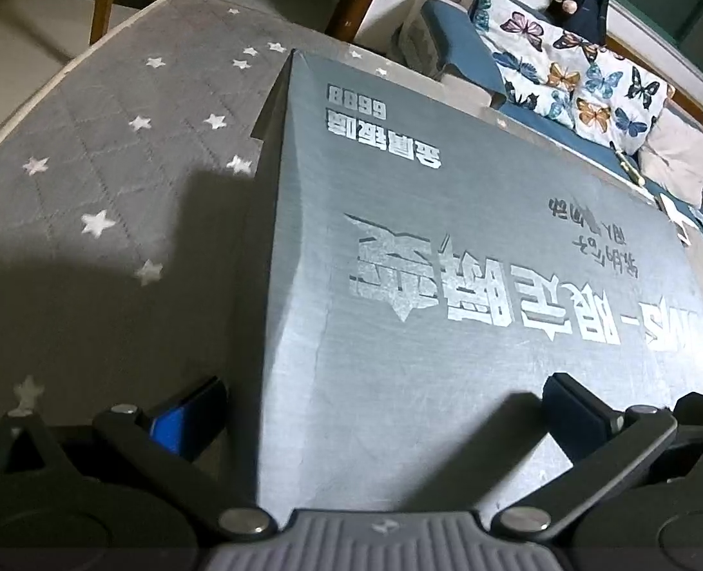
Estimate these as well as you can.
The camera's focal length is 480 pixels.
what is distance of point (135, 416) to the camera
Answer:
I'd say 0.092 meters.
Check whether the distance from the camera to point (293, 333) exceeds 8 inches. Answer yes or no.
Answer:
no
